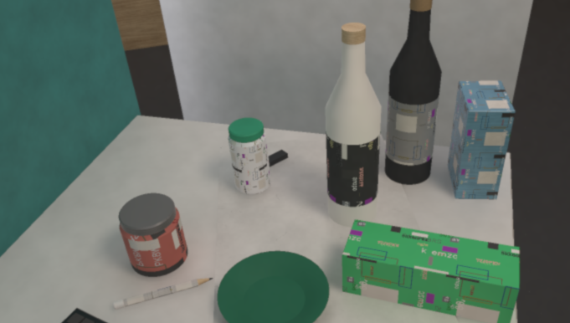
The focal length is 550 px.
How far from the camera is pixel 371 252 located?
68.7cm

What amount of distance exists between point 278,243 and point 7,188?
1.390 feet

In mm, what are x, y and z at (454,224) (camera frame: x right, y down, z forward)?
(254, 95, 822)

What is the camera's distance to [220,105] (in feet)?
4.40

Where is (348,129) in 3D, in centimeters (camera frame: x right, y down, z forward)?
(8.5, -4.3, 73.0)

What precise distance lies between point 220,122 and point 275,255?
66.6cm

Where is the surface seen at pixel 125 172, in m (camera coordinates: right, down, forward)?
(-0.292, 0.021, 0.991)

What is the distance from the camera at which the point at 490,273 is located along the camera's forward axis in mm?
646

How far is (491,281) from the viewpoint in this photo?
636 mm

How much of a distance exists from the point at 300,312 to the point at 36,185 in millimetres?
494

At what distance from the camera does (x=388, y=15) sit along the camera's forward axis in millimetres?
1093

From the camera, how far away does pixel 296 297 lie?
719 mm

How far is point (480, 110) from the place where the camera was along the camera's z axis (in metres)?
0.78

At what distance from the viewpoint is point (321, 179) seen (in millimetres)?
931

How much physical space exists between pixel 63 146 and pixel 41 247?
7.43 inches

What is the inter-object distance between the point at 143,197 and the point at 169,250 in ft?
0.28

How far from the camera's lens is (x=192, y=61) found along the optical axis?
1.29m
